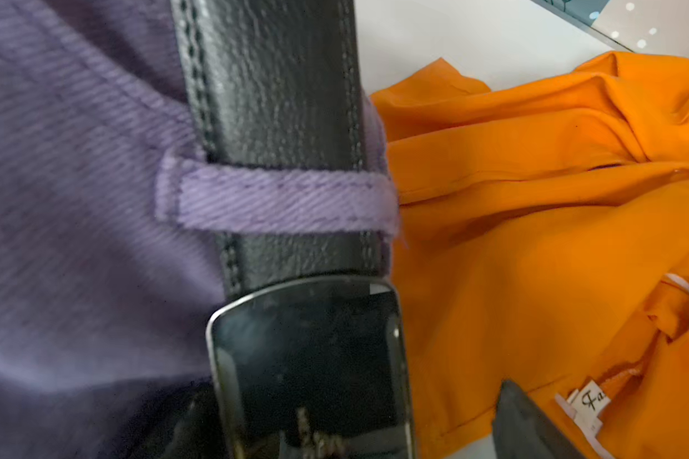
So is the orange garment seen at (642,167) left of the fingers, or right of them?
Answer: Right
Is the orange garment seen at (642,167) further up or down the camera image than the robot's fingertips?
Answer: Up
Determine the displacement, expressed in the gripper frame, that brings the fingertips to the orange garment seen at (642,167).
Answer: Right 208 mm, down 22 mm, forward 190 mm
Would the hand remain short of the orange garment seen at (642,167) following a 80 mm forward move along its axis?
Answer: Yes
